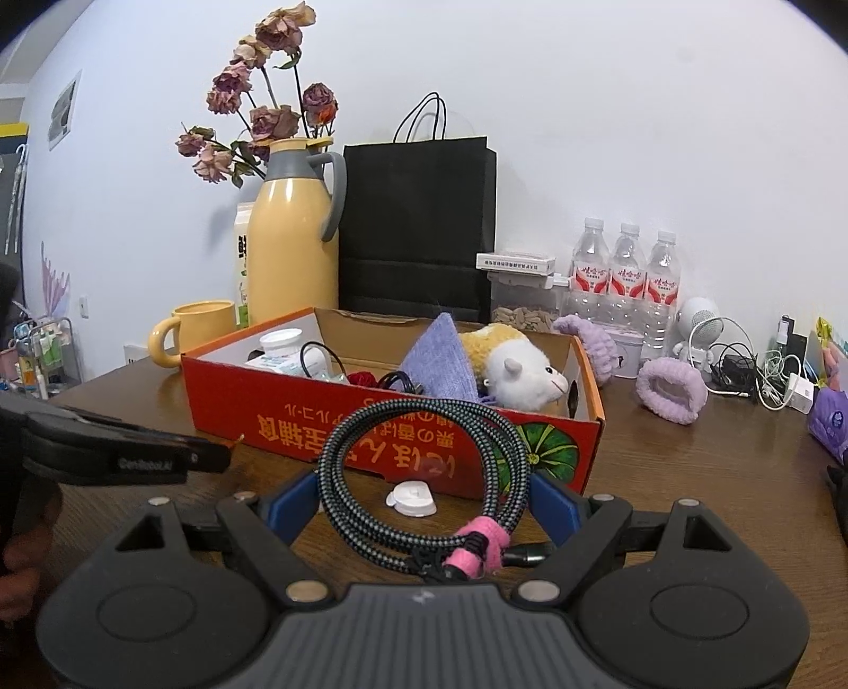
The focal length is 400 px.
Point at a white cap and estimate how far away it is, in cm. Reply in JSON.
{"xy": [411, 498], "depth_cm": 23.4}
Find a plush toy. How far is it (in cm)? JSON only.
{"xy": [510, 367], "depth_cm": 27.4}
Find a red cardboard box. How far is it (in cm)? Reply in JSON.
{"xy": [284, 415], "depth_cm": 26.7}
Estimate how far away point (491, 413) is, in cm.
15.3
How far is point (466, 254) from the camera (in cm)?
54.5
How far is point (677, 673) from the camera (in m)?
0.032
